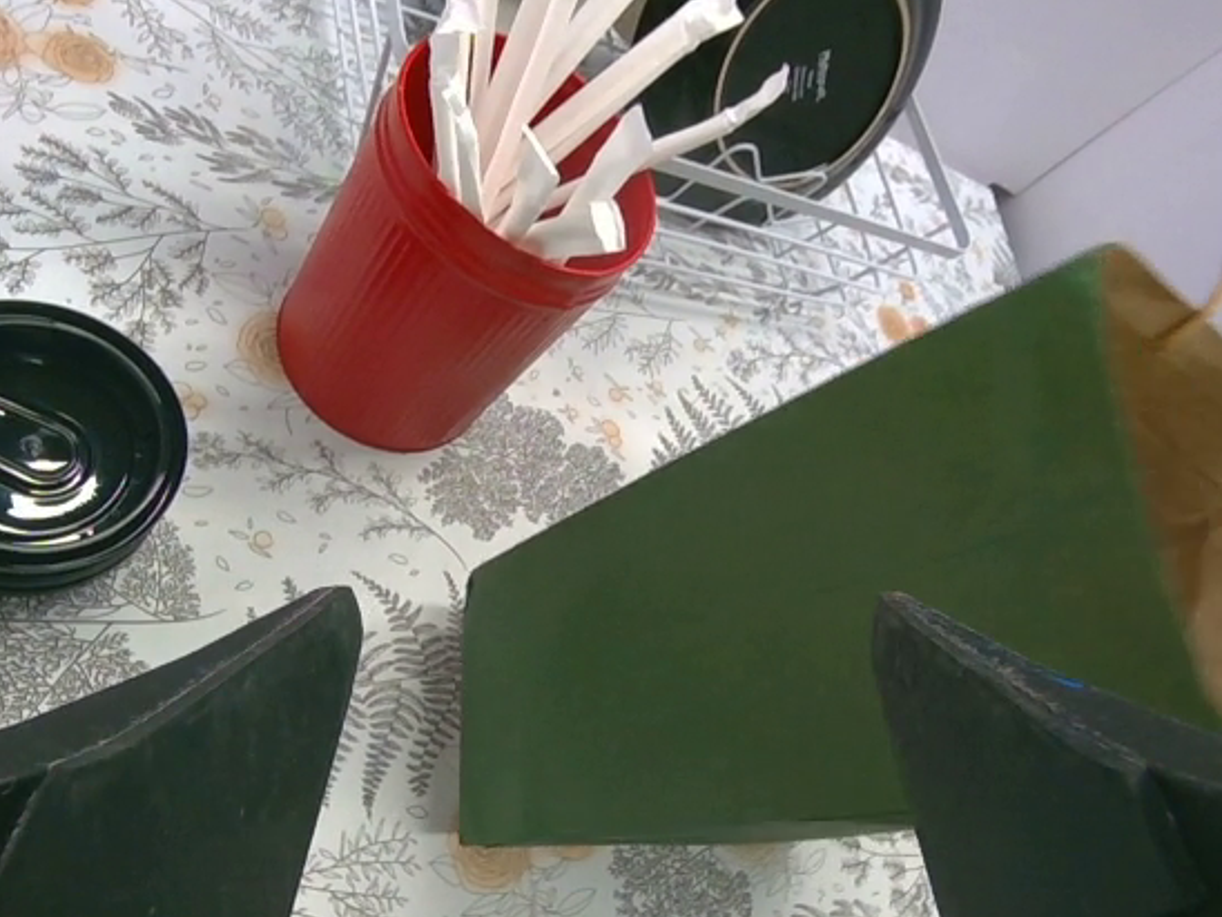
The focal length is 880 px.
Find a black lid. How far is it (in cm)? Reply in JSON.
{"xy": [54, 427], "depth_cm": 29.3}
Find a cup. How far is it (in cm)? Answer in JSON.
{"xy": [418, 311], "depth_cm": 32.2}
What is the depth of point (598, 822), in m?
0.277
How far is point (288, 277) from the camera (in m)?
0.414
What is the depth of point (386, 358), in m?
0.349
